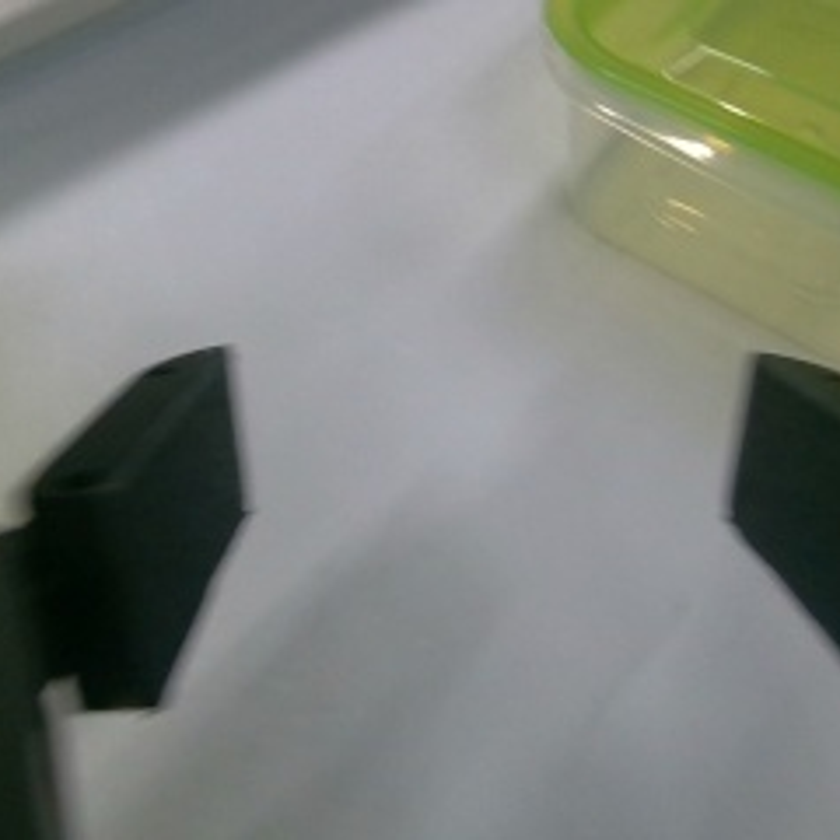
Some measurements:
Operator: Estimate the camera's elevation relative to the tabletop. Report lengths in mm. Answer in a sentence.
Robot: The camera is at 134 mm.
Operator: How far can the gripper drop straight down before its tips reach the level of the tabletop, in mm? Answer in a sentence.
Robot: I'd estimate 36 mm.
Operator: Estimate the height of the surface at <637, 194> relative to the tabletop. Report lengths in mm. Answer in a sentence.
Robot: Its height is 0 mm.
